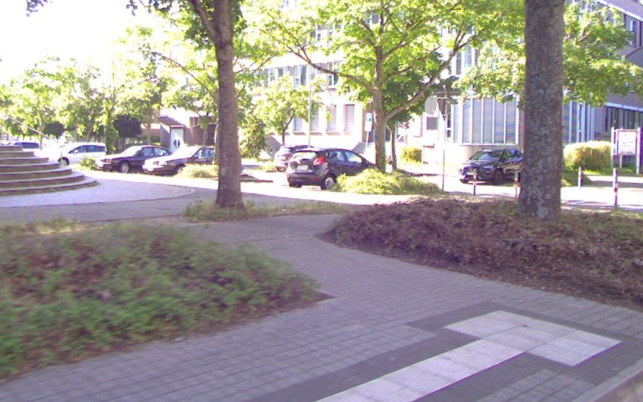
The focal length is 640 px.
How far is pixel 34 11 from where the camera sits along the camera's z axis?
35.7 feet

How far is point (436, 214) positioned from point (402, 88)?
88.5 feet

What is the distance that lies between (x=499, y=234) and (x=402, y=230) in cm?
108

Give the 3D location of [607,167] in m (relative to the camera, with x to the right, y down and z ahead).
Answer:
(15.44, -1.88, 38.10)

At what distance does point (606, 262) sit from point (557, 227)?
1.03 m

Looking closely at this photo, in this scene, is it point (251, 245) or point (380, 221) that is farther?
point (380, 221)

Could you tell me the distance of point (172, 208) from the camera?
11285mm

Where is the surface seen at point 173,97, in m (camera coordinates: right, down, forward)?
(-10.89, -7.27, 45.65)

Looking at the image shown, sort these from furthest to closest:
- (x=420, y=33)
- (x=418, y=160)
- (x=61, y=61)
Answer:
(x=418, y=160) → (x=61, y=61) → (x=420, y=33)

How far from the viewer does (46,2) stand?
11018 mm

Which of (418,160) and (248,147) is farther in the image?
(248,147)

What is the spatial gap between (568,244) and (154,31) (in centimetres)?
2308

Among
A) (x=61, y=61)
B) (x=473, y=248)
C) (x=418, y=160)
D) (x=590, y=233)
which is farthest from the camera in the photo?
(x=418, y=160)

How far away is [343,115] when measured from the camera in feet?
173

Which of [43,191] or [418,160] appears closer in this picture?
[43,191]

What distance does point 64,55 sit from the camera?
3796 cm

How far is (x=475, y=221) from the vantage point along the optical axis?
830 centimetres

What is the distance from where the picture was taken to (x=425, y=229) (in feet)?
26.3

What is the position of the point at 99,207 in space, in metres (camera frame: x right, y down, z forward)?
(-3.99, 0.13, 11.04)

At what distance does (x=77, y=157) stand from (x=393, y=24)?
1998 cm

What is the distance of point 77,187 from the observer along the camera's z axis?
1465cm

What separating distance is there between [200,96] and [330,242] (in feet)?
131

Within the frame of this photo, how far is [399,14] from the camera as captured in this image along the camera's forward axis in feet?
67.2
